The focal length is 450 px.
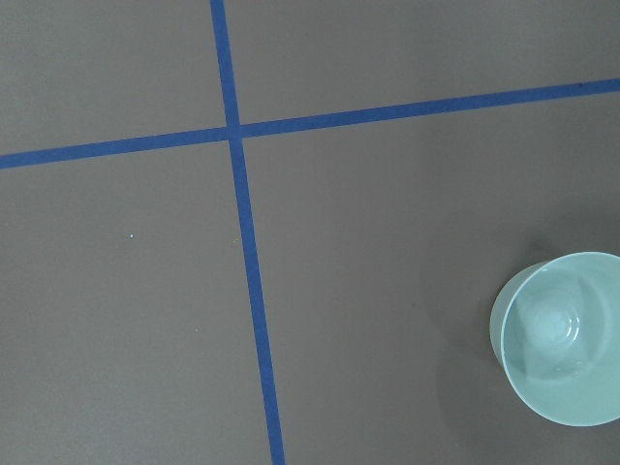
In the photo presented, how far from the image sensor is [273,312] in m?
0.343

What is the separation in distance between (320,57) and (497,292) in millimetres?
224

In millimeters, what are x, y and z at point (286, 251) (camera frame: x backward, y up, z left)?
(-341, -13, 18)

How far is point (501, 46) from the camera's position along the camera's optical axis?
33.9 centimetres

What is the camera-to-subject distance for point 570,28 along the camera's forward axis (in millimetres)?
340

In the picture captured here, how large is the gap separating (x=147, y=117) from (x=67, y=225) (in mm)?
101

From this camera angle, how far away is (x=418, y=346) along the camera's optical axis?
1.137 feet

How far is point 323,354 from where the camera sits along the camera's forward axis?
345mm

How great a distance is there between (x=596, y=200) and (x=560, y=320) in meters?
0.097

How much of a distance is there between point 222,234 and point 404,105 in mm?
169

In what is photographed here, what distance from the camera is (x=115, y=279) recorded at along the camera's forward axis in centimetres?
33.9

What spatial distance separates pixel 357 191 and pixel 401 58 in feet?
0.343

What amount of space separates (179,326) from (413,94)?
0.249 meters

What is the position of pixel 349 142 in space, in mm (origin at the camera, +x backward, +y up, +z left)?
(-339, 69, -30)

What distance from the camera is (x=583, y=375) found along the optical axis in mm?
334

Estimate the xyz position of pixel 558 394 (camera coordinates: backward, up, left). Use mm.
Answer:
(-324, -116, -180)

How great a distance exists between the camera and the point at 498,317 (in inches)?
12.83

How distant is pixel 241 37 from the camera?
33.4cm
